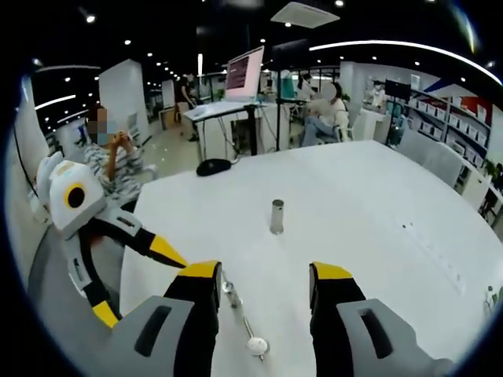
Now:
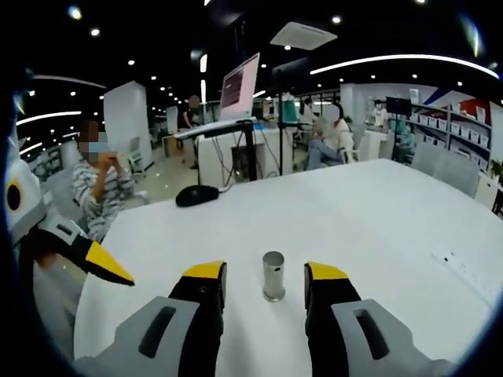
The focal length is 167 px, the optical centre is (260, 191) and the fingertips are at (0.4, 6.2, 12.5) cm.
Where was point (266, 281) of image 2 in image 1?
[272, 220]
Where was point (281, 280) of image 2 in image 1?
[282, 219]
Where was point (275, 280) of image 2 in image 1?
[278, 216]
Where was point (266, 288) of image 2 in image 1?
[272, 225]
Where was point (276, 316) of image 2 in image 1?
[278, 243]
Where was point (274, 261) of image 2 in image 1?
[279, 205]
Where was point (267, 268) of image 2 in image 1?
[274, 208]
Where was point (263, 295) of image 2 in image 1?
[270, 231]
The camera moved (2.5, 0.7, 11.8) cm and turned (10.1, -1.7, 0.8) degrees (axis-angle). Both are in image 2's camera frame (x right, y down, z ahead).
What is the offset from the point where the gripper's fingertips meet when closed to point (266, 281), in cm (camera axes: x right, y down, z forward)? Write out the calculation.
Match in image 1: (272, 220)
Lens distortion: too large to triangulate
Depth by eye ≈ 14.6 cm
Right of the camera ≈ 0.6 cm
Down from the camera ≈ 8.8 cm
Offset = (right, down, depth) - fingertips = (0.6, 8.8, 14.6) - (0.4, 6.2, 12.5) = (0.2, 2.6, 2.1) cm
Would the fingertips close on that exact spot? no
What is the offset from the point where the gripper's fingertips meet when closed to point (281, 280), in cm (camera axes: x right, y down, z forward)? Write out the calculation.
Match in image 1: (282, 219)
Lens distortion: too large to triangulate
Depth by eye ≈ 14.3 cm
Right of the camera ≈ 2.1 cm
Down from the camera ≈ 8.6 cm
Offset = (right, down, depth) - fingertips = (2.1, 8.6, 14.3) - (0.4, 6.2, 12.5) = (1.7, 2.4, 1.8) cm
Would the fingertips close on that exact spot? no
